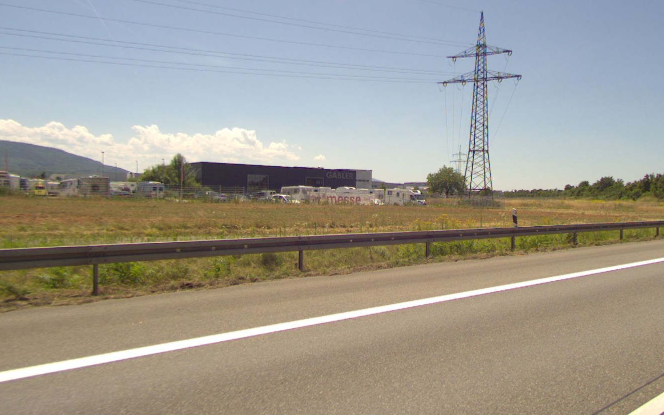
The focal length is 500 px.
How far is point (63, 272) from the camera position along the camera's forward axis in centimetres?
1079

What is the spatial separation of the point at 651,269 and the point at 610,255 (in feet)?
9.70

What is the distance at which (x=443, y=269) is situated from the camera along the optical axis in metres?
10.9

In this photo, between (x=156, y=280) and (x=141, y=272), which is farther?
(x=141, y=272)

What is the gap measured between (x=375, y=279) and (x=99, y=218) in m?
12.0

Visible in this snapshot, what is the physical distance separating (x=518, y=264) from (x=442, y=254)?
2317 millimetres

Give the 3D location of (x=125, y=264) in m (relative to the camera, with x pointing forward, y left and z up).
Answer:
(10.37, 4.09, -1.08)

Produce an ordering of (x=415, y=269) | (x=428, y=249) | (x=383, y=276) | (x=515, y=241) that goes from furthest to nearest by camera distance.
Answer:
1. (x=515, y=241)
2. (x=428, y=249)
3. (x=415, y=269)
4. (x=383, y=276)

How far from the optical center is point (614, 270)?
10.4 m

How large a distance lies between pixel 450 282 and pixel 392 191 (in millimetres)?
68060

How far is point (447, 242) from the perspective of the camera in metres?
16.1

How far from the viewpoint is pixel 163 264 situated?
37.7 ft

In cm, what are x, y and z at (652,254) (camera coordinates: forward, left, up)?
(1352, -920, -130)

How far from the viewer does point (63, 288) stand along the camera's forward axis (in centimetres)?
989

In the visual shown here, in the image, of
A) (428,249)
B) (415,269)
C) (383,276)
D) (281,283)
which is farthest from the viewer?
(428,249)

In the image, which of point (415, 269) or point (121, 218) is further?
point (121, 218)

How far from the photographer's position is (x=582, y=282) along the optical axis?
29.5 ft

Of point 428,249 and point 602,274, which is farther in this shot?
point 428,249

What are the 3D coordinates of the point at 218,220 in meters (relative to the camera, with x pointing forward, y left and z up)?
(18.93, 4.16, -0.46)

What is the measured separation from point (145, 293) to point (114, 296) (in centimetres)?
45

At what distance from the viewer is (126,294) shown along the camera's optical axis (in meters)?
8.18

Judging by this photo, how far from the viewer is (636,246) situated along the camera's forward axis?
16.2m

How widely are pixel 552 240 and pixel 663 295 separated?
1036cm
